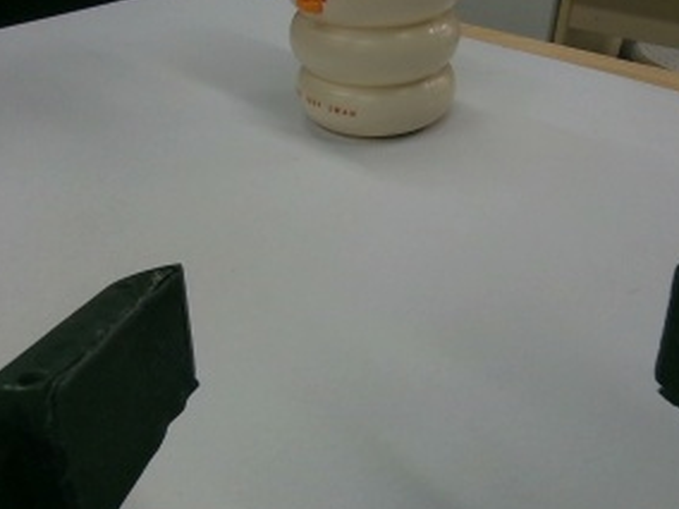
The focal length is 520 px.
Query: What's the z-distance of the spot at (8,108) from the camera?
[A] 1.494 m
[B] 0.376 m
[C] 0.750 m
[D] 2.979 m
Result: B
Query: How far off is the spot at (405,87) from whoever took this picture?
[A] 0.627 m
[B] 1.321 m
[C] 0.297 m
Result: C
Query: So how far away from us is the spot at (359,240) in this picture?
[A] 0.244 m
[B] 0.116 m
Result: A
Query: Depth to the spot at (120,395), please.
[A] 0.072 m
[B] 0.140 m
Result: A
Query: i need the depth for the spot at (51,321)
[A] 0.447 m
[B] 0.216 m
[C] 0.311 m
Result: B
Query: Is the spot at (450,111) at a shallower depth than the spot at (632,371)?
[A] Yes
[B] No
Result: B
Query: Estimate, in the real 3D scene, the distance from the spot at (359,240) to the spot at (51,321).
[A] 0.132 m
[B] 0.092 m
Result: A
